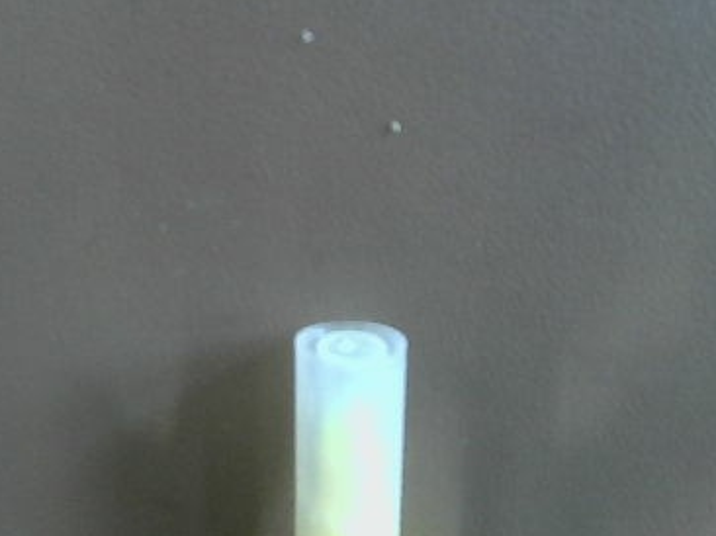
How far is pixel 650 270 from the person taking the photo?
0.458ft

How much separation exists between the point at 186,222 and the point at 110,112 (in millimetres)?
19

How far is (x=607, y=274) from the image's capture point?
13.9cm

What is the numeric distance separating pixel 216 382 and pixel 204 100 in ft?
0.142

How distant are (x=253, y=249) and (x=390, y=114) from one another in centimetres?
2.8

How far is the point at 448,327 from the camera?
0.139 meters

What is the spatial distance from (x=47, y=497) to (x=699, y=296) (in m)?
0.105

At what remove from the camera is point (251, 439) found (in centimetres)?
14.2

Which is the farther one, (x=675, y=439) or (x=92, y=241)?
(x=675, y=439)

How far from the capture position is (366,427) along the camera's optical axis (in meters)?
0.132

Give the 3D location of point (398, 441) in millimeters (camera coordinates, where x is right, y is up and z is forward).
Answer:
(6, -26, 138)

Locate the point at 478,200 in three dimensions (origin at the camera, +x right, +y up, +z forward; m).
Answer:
(0.017, 0.010, 0.133)

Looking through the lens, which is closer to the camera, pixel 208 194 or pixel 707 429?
pixel 208 194

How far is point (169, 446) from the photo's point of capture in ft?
0.463

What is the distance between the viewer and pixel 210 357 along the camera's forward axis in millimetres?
137

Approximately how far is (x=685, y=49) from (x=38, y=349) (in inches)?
4.05

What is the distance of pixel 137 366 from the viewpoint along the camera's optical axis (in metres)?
0.136

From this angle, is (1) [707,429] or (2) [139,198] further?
(1) [707,429]

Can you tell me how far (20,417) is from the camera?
137mm

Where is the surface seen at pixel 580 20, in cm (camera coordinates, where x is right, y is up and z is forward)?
(3.0, 3.4, 12.6)

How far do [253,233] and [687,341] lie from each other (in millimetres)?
68
